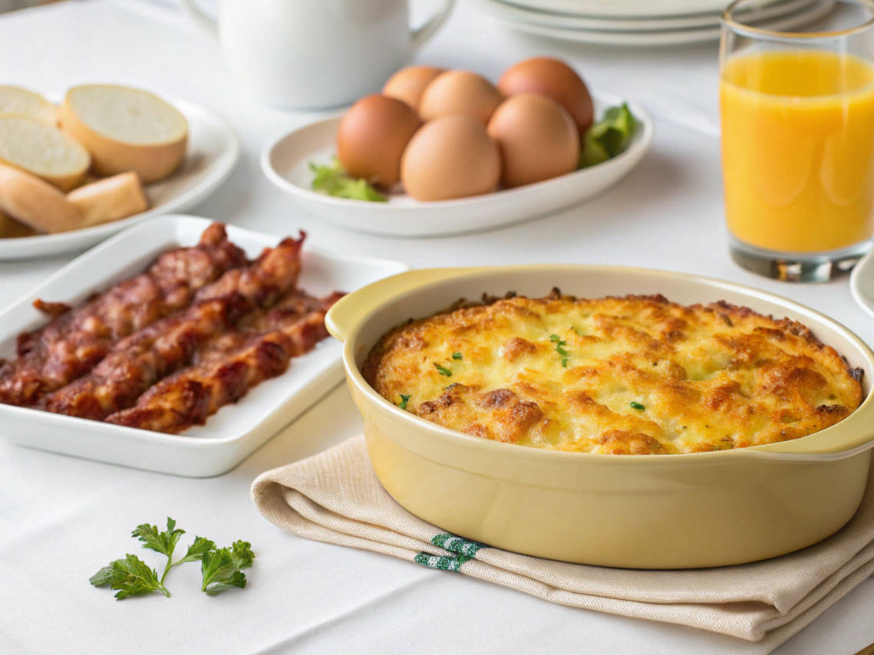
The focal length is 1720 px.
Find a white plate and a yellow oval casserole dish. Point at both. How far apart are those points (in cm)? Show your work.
White plate: pixel (442, 211), depth ≈ 85.9 cm
Yellow oval casserole dish: pixel (609, 482), depth ≈ 59.4 cm
Gap across the image ≈ 12.9 cm
Depth gap = 85.9 - 59.4 = 26.5 cm
Total distance = sqrt(gap across the image^2 + depth gap^2) = sqrt(12.9^2 + 26.5^2) = 29.5 cm
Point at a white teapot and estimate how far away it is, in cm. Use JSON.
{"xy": [312, 8], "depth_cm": 99.9}
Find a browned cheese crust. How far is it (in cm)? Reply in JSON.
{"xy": [613, 375], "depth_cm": 64.9}
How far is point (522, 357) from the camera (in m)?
0.661
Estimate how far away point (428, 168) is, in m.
0.874
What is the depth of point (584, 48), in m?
1.135
